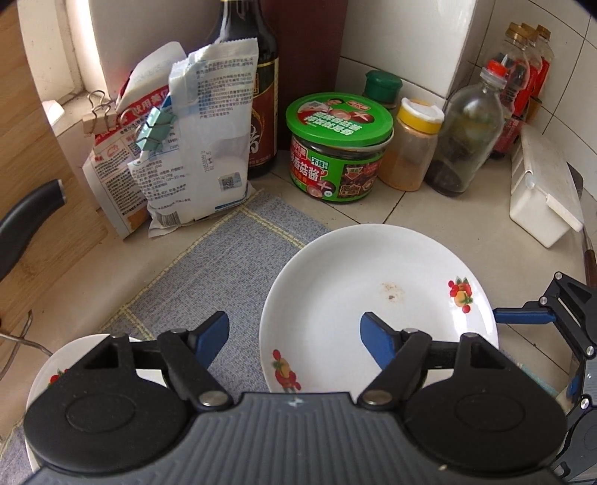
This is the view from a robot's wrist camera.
Question: Under 90 millimeters from the camera, the spot at pixel (x=92, y=119)? Return a boolean.
Answer: False

Question: Looking at this photo, what's the depth of the spot at pixel (x=456, y=230)? Tell me briefly.
Answer: It's 271 millimeters away.

Question: Give the depth of the white plate at (x=377, y=299) relative to the camera. Tell me briefly.
Answer: 214 millimeters, roughly.

Question: Let me know whether the grey mat at (x=209, y=276) is farther from the camera than 100 millimeters. Return a boolean.
Answer: True

Question: Is the spot at pixel (x=332, y=172) further away from the camera than the spot at pixel (x=287, y=336)? Return a boolean.
Answer: True

Question: I'd like the distance from the camera to the spot at pixel (x=129, y=448). Tell me briefly.
Answer: The depth is 37 millimeters.

Question: Measure the white plate at (x=377, y=299) to the grey mat at (x=209, y=276), straight line. Tell me briefly.
Answer: Somewhere around 138 millimeters.

